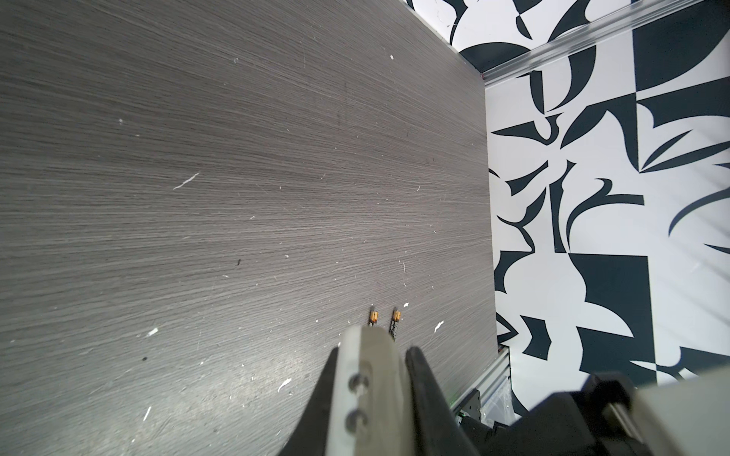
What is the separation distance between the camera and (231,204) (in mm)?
246

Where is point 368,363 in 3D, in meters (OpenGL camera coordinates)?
(-0.001, -0.036, -0.067)

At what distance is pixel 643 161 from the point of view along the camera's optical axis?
0.536 m

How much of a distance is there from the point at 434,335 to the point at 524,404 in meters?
0.460

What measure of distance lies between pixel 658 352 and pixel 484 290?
13.30 inches

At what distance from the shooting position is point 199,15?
9.21 inches

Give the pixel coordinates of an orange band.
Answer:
(373, 315)

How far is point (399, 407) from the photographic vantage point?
0.062 meters

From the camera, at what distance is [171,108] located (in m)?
0.216

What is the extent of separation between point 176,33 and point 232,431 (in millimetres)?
338

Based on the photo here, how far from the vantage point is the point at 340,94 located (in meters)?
0.346

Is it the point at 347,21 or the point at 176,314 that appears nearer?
the point at 176,314

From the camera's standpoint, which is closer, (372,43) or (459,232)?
(372,43)

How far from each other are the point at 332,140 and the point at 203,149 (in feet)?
0.485

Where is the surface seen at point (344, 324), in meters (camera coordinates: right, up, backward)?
(-0.038, -0.130, -0.332)

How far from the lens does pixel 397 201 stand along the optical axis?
1.380 ft

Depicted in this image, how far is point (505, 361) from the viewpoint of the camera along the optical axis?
0.700 meters

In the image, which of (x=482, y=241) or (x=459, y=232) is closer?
(x=459, y=232)
